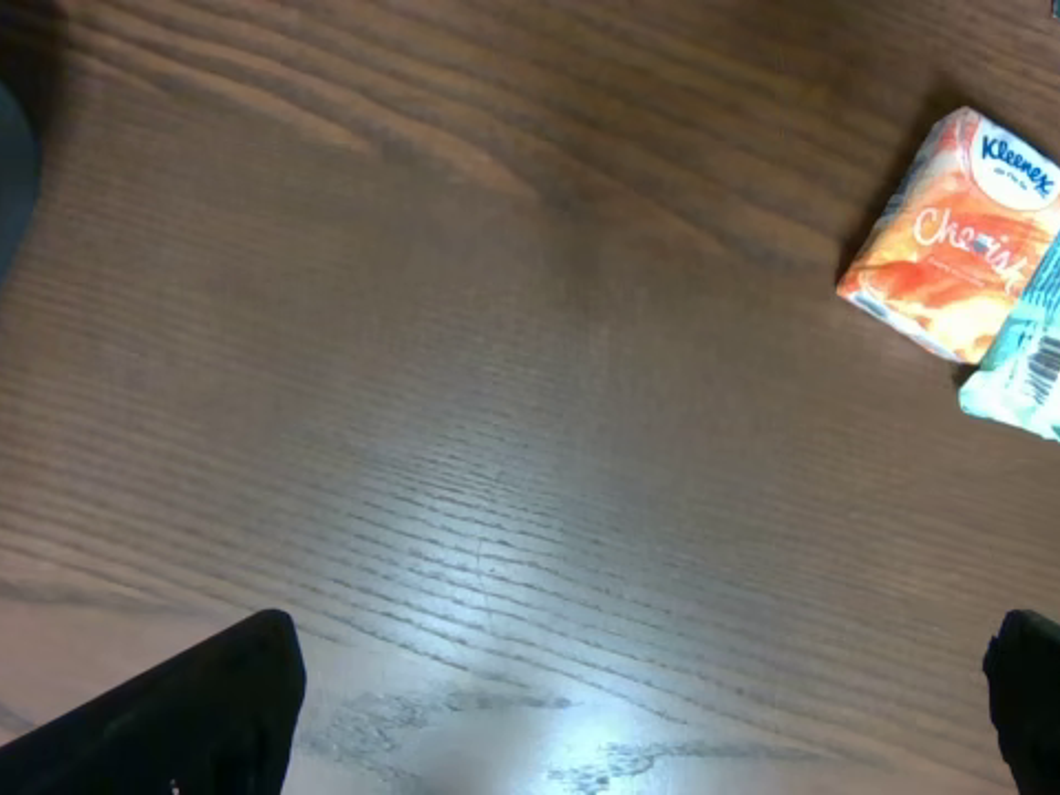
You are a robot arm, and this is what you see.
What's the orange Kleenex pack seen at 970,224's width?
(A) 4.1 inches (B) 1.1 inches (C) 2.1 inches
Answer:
C
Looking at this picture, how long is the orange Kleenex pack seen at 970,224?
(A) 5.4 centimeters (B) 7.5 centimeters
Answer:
B
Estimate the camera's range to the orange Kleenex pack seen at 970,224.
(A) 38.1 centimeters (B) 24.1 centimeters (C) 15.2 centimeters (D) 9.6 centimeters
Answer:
B
